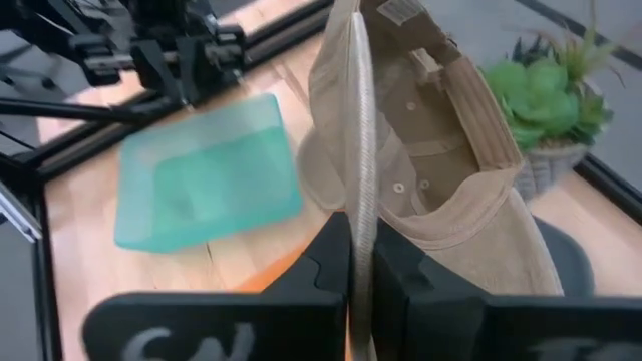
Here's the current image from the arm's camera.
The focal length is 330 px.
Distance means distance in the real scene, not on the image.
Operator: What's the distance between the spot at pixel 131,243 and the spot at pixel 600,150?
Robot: 644 mm
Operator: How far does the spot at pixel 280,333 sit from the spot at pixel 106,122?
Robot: 641 mm
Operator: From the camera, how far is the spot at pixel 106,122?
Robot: 554 mm
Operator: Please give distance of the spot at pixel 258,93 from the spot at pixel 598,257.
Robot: 554 mm
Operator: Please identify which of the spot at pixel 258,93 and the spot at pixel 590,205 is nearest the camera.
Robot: the spot at pixel 590,205
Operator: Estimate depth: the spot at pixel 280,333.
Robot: 36 mm
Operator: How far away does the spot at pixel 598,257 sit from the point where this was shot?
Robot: 380 mm
